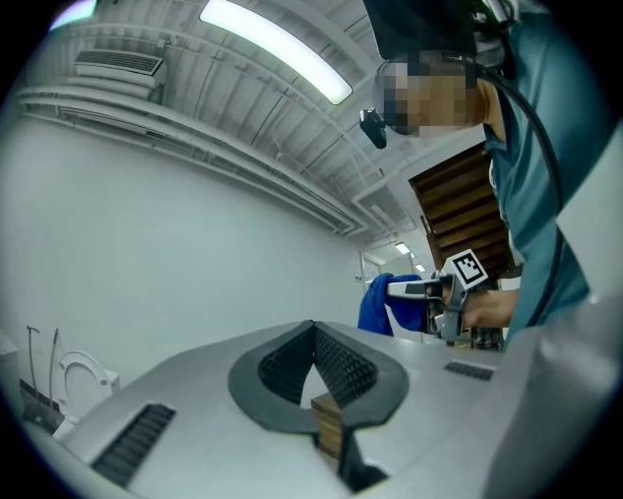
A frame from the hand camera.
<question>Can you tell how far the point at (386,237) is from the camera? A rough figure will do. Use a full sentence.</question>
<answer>Along the camera's viewing axis, the point at (386,237) is 3.0 m out.</answer>
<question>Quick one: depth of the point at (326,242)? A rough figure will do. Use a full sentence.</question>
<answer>Seen from the camera, the point at (326,242) lies at a depth of 2.2 m.</answer>
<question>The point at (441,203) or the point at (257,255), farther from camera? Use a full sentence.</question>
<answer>Measured from the camera, the farther of the point at (441,203) and the point at (257,255) is the point at (441,203).</answer>
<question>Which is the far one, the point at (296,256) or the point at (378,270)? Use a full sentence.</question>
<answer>Of the point at (296,256) and the point at (378,270), the more remote from the camera is the point at (378,270).</answer>
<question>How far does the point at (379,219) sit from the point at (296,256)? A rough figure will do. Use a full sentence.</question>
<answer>The point at (296,256) and the point at (379,219) sit about 1.5 m from each other.</answer>
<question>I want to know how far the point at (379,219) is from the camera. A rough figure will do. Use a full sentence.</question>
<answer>Relative to the camera, the point at (379,219) sits at a depth of 2.3 m.</answer>
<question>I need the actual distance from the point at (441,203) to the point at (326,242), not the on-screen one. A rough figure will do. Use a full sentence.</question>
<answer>Measured in 3D, the distance from the point at (441,203) to the point at (326,242) is 1.8 m.</answer>
